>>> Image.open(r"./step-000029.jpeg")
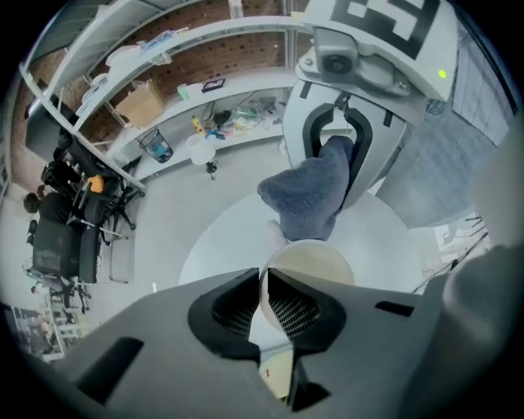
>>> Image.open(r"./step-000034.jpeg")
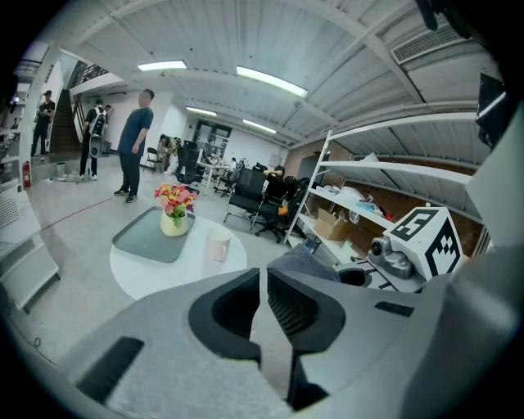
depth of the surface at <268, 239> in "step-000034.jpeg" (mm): 1978
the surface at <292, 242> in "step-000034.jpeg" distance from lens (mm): 1848
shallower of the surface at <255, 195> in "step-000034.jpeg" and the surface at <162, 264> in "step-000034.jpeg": surface at <162, 264> in "step-000034.jpeg"
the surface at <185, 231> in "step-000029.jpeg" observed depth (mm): 904
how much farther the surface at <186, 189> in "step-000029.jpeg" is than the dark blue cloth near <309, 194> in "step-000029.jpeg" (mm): 978
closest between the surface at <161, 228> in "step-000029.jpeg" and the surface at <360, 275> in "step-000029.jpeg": surface at <360, 275> in "step-000029.jpeg"
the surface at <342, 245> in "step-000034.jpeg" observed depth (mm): 1114
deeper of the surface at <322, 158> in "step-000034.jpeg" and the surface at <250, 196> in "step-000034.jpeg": surface at <250, 196> in "step-000034.jpeg"
